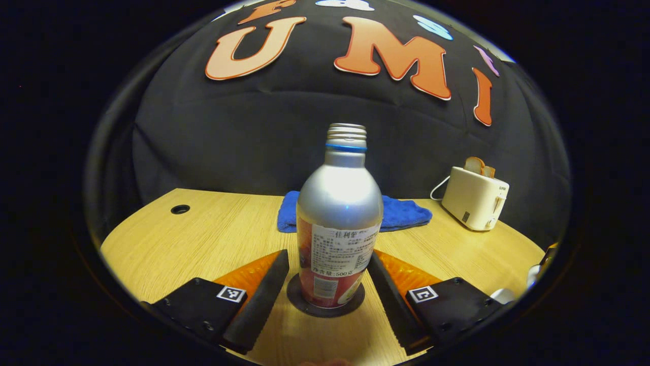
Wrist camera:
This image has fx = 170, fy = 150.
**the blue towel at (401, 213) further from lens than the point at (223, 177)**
No

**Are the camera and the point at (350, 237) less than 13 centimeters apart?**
Yes

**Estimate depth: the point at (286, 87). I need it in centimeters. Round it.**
Around 31 centimeters

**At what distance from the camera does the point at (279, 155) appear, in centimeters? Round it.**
Around 38 centimeters

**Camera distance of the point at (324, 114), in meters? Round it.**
Around 0.35 meters

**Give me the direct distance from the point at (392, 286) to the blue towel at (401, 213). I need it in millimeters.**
Around 266 millimeters

